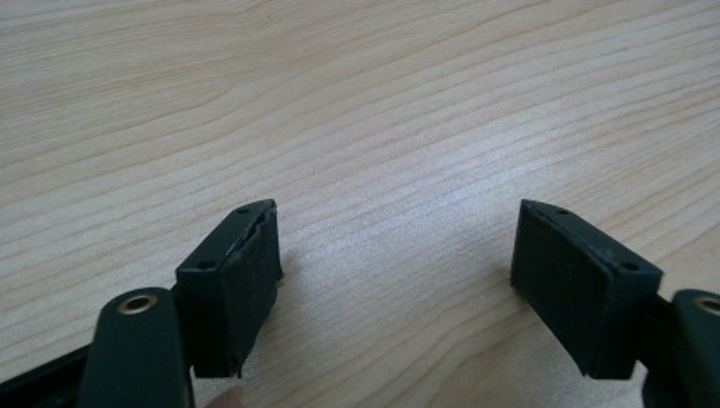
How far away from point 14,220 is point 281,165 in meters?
0.09

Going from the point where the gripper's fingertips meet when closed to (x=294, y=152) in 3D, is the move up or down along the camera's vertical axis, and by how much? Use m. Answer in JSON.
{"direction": "up", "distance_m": 0.026}

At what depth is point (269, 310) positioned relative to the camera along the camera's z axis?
3.74 inches

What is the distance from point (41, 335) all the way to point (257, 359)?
0.06 m

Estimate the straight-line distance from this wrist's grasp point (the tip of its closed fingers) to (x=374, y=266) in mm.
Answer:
13

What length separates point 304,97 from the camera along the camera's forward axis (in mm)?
142

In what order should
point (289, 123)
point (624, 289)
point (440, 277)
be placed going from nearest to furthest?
point (624, 289) < point (440, 277) < point (289, 123)

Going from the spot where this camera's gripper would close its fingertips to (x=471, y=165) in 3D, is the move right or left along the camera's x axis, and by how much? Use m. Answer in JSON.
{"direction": "right", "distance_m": 0.028}

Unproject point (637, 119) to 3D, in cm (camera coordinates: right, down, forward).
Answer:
(10.3, -3.1, 13.6)

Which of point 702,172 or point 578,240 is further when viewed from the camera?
point 702,172

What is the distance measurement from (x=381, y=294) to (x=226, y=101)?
0.10 m

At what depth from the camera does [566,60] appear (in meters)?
0.15

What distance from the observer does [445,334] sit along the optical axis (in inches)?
3.89

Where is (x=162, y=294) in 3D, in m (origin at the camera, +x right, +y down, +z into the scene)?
(-0.036, 0.016, 0.066)

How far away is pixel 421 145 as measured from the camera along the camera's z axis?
13.0 cm

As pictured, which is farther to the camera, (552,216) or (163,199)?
(163,199)

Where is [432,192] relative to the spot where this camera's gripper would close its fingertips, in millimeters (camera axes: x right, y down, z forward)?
(14, -11, 7)

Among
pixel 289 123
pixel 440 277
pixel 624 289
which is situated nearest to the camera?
pixel 624 289

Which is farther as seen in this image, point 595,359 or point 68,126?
point 68,126

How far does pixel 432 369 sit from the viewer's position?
94 millimetres

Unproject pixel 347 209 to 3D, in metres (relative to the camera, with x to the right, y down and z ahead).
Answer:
(-0.004, 0.002, 0.118)

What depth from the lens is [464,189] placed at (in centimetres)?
12.1

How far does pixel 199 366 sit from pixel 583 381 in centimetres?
9.1

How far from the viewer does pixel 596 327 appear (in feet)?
0.22

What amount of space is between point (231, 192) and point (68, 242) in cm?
5.1

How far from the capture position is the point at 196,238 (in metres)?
0.11

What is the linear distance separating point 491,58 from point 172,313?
5.82 inches
